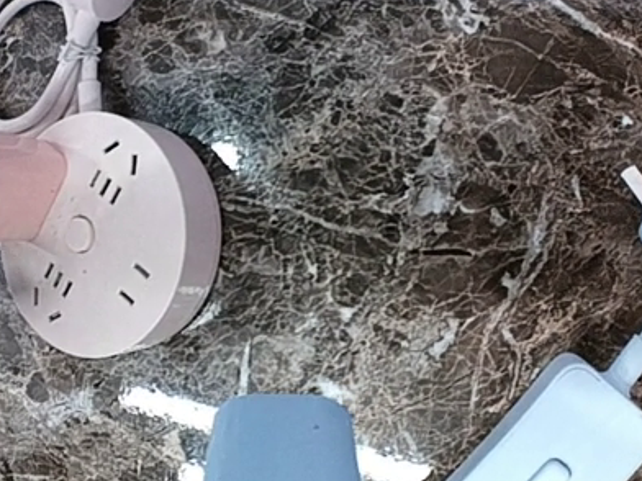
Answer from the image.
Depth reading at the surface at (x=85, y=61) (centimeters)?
22.7 cm.
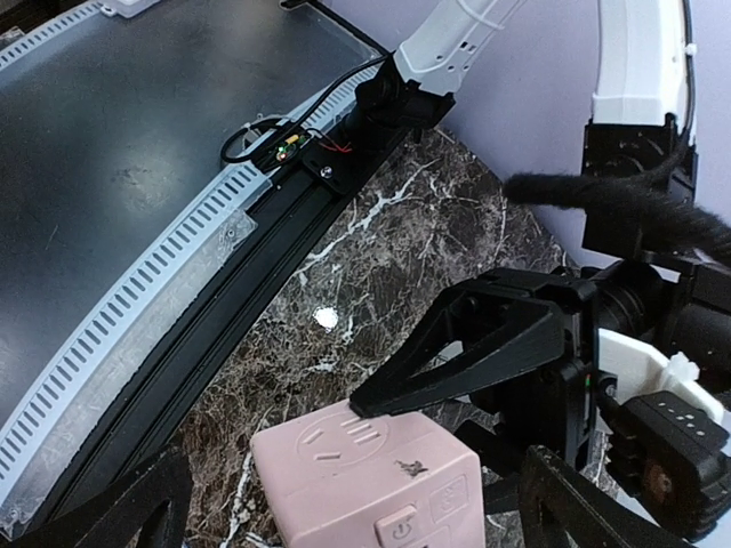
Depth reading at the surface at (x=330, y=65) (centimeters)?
52.9 cm.
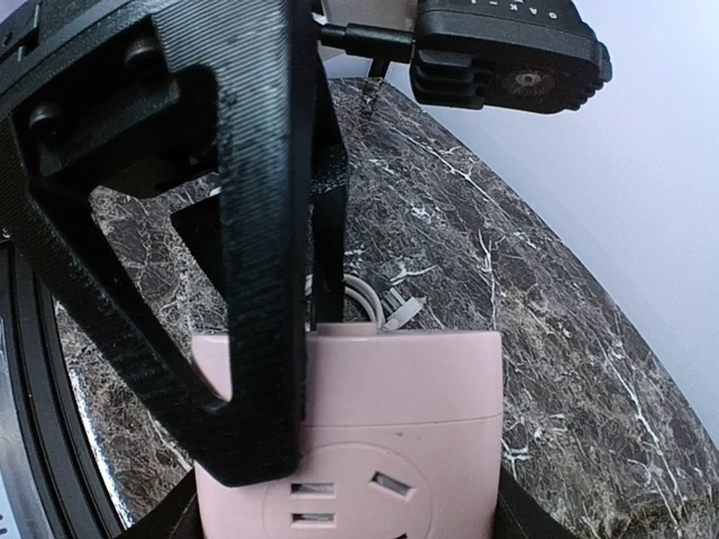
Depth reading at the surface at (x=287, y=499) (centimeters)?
6.2 cm.
